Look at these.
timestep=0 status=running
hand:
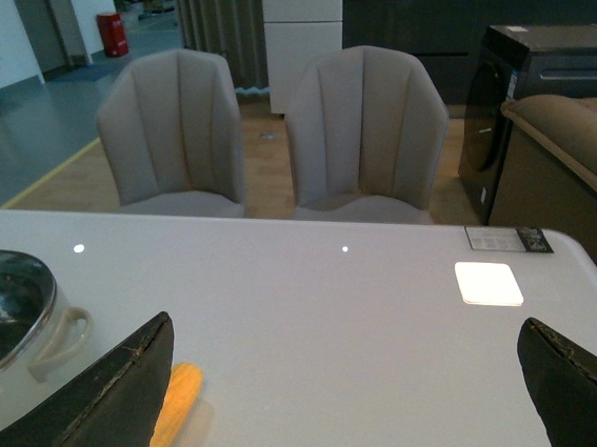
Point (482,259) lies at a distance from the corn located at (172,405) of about 537 mm.
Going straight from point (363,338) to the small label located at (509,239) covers 367 mm.
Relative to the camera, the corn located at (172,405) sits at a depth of 424 mm.
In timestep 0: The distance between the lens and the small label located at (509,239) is 742 mm.
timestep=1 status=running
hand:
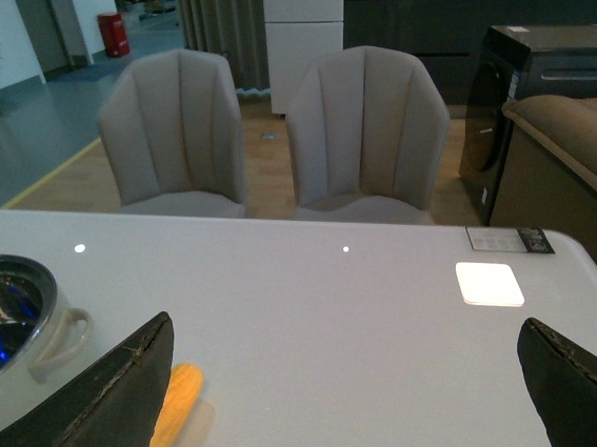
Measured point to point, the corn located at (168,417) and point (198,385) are 50 mm apart.
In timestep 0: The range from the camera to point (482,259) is 703 mm.
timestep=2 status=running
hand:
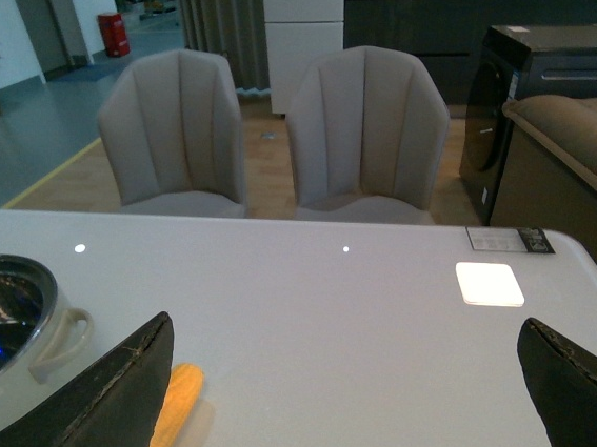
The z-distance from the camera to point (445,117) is 1133 mm.
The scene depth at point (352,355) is 531 mm.
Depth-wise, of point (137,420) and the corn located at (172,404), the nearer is point (137,420).
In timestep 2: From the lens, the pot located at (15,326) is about 484 mm away.
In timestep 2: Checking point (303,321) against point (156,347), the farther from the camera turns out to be point (303,321).
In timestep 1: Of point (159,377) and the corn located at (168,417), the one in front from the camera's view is point (159,377).
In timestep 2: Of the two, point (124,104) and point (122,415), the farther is point (124,104).
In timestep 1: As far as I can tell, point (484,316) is 586 mm from the camera.
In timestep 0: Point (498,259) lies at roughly 701 mm from the camera.
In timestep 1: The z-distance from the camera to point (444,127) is 1138 mm.
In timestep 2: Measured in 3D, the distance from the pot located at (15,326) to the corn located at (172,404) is 217 mm.
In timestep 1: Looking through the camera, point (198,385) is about 457 mm away.
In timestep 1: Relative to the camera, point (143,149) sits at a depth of 1382 mm.
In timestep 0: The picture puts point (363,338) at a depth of 559 mm.
